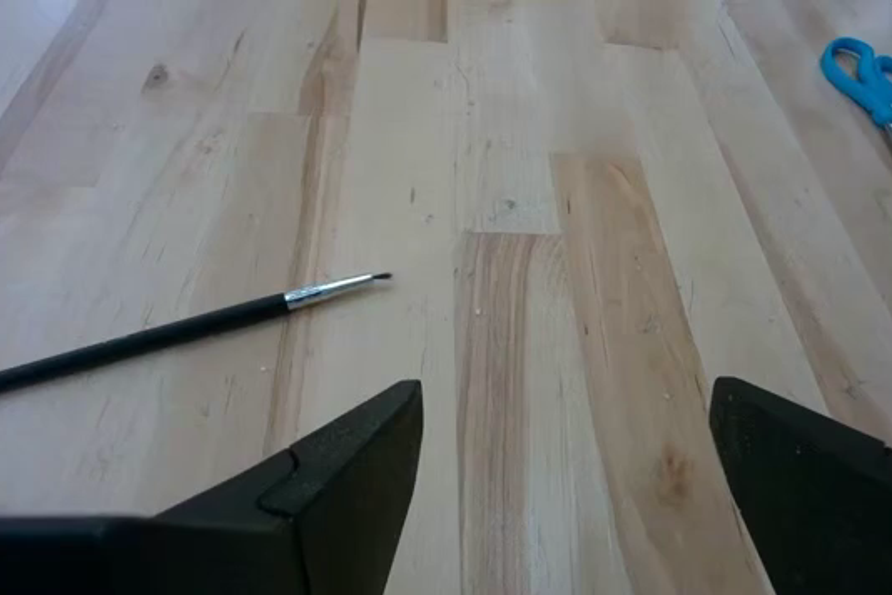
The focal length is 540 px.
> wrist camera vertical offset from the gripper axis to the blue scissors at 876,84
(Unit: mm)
up 70 millimetres
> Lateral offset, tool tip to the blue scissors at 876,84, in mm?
right 187 millimetres
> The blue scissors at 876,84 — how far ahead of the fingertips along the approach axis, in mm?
approximately 225 millimetres
